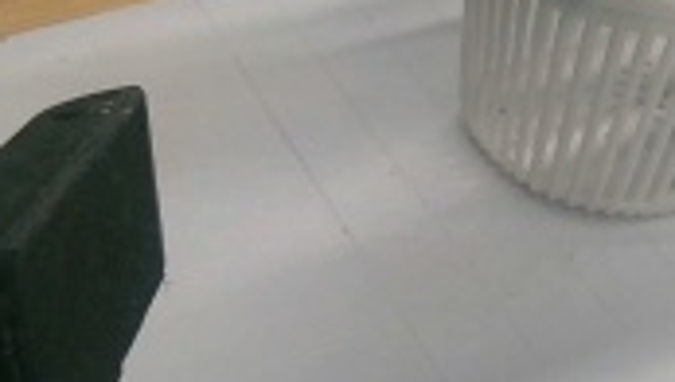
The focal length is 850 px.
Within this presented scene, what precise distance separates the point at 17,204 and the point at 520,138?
218mm

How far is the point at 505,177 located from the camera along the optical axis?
11.85 inches

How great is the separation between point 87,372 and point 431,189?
21.6 cm

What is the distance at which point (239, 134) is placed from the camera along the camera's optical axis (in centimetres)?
31.5

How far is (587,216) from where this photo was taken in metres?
0.288

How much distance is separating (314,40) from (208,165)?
8.1 centimetres

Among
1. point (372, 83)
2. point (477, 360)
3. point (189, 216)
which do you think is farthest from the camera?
point (372, 83)

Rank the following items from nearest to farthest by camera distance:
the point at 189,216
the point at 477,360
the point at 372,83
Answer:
the point at 477,360 < the point at 189,216 < the point at 372,83

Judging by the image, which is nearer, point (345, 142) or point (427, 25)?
point (345, 142)

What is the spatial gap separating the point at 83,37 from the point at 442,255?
17.8 cm

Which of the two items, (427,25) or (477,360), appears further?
(427,25)

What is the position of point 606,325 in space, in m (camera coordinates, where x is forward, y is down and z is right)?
(0.258, 0.042, 0.084)

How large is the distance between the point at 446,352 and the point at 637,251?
7.9cm

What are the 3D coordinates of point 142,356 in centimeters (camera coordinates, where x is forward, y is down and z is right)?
(25.1, 4.8, -5.6)

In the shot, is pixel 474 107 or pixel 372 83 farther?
pixel 372 83

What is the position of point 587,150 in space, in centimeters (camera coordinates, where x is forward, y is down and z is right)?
(26.4, -1.3, 7.9)

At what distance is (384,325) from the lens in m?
0.258

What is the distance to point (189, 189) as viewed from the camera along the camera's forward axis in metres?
0.296

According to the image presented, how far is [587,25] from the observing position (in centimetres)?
23.0

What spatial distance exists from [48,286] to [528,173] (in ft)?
0.742

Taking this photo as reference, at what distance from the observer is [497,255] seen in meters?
0.277

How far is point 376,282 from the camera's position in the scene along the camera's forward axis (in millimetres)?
269

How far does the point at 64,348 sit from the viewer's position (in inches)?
3.29
